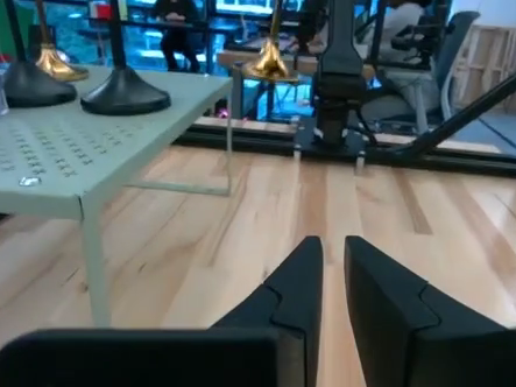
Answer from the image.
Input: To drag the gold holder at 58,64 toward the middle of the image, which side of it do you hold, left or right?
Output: Right.
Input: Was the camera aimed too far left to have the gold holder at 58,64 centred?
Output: No.
